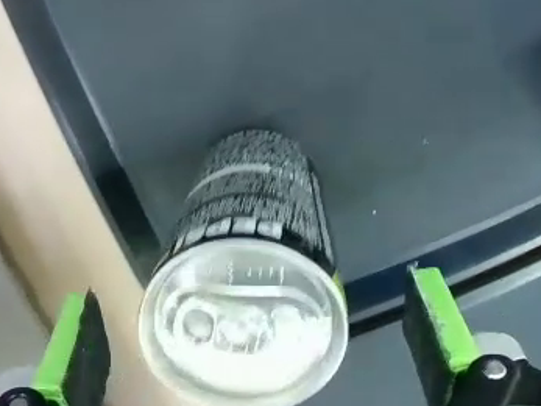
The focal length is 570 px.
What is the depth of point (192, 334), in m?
0.133
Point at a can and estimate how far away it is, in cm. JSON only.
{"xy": [242, 281], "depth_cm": 12.8}
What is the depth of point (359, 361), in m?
0.262
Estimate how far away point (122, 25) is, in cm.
23.0
